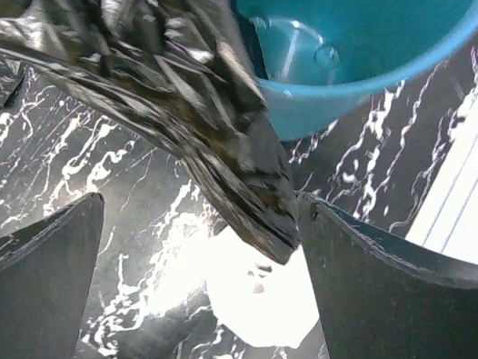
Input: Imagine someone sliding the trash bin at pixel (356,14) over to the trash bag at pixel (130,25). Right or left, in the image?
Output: left
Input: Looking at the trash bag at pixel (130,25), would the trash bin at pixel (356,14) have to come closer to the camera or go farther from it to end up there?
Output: closer
